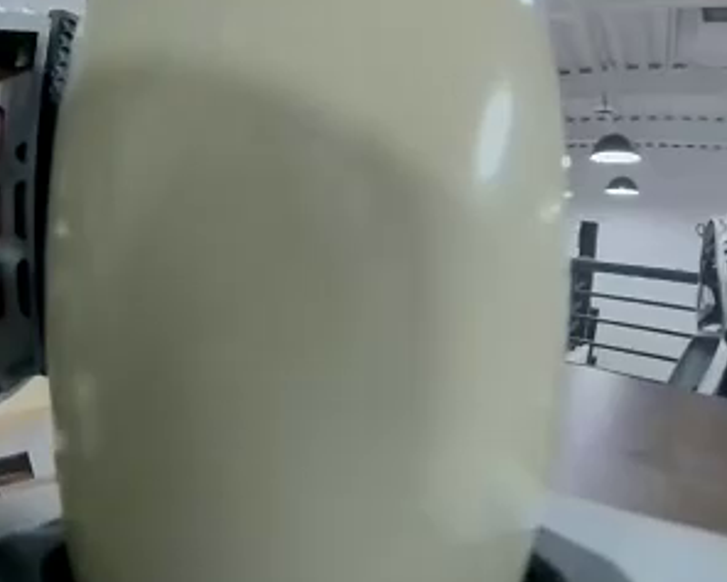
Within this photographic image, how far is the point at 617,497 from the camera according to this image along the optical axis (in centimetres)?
43.7

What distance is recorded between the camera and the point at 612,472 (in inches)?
19.46

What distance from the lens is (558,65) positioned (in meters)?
3.347

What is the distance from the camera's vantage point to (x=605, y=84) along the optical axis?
10.865 feet

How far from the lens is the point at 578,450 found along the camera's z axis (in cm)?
56.2
